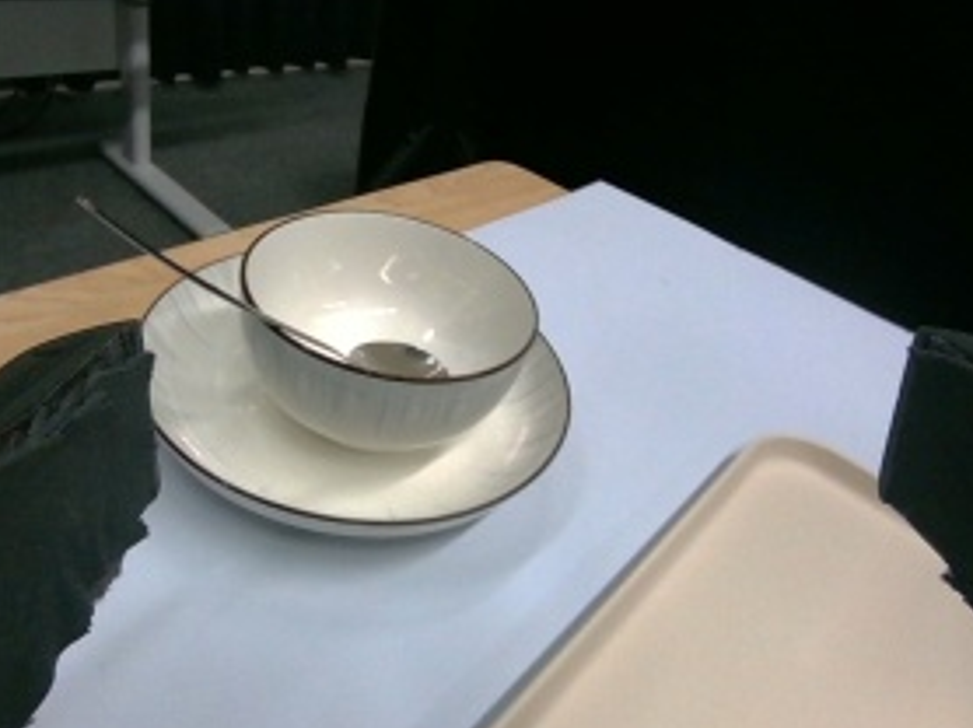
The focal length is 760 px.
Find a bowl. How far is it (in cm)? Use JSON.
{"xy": [369, 278], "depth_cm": 33.3}
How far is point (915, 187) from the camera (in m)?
1.042
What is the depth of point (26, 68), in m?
1.530
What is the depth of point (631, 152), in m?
1.347
